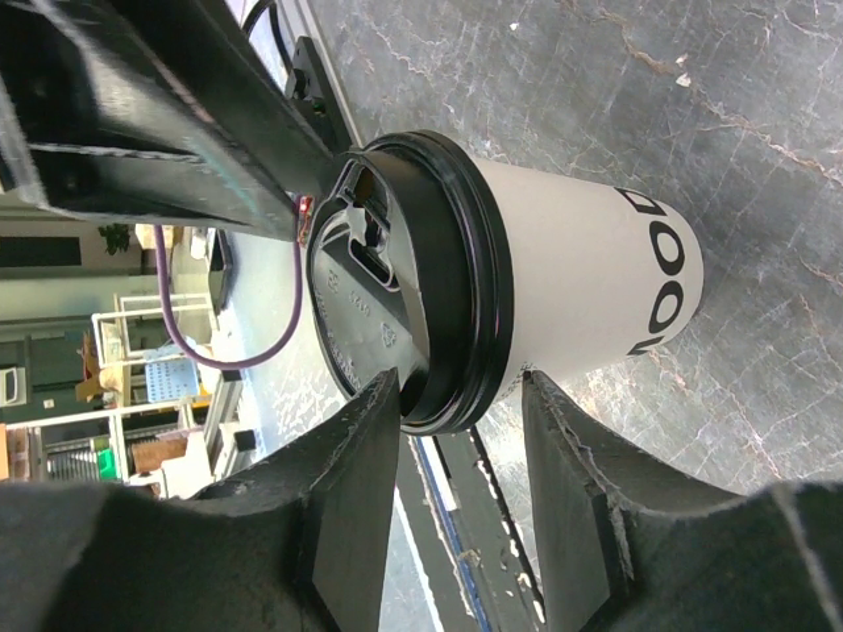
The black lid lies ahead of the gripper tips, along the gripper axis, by 0.6 cm.
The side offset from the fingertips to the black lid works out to 1.1 cm left.
